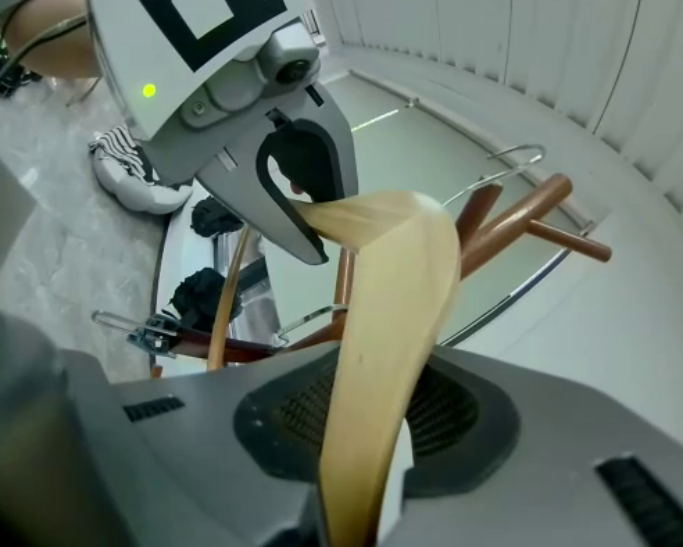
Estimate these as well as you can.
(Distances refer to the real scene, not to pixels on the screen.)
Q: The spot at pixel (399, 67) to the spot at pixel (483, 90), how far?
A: 1039 millimeters
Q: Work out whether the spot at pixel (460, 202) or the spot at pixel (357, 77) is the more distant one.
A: the spot at pixel (357, 77)
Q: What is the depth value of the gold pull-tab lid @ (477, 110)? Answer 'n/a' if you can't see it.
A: n/a
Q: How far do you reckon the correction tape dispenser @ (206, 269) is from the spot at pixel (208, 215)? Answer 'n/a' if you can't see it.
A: n/a
